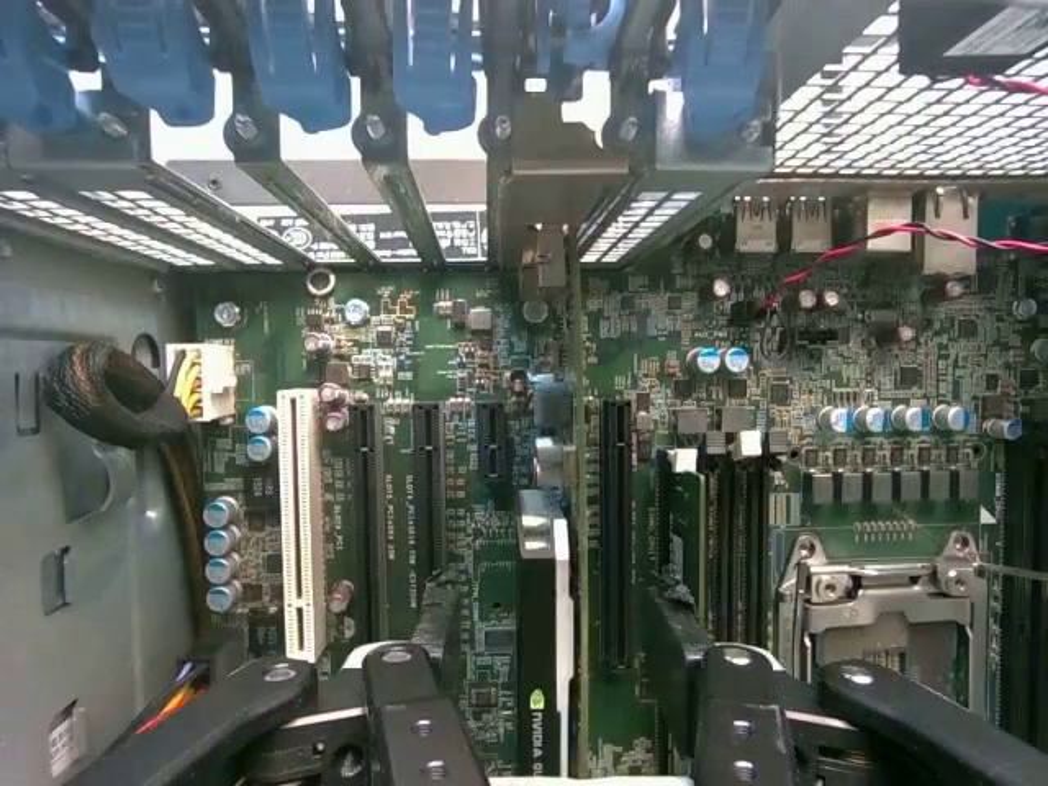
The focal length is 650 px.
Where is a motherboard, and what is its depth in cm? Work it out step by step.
Location: (788, 462)
Endpoints: (217, 530), (1002, 467)
Apparent size = sqrt((1002 - 217)^2 + (530 - 467)^2) = 788 px
Real size ≈ 26.9 cm
Distance = focal length * real size / apparent size = 650 * 26.9 / 788 = 22.2 cm
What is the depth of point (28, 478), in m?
0.143
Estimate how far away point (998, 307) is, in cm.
22.2
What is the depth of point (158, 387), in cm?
17.7
